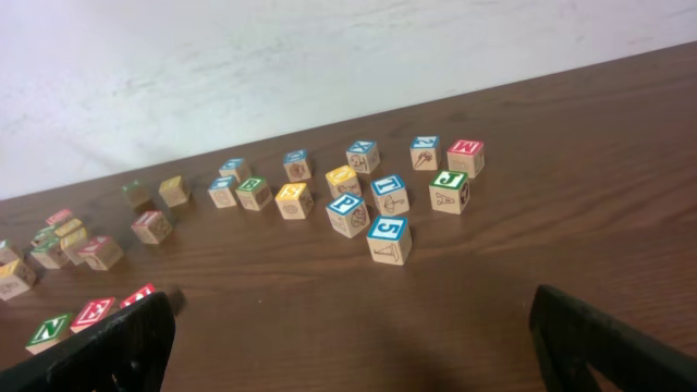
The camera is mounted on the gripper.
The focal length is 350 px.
To set a cup at the far left of the pair in the image, next to which object should it go, the block @ (346, 210) or the red-rimmed cube @ (100, 308)? Answer: the red-rimmed cube
If each half of the frame held a separate inventory, which half's inventory, right or left, would contain the red-rimmed cube @ (100, 308)? Answer: left
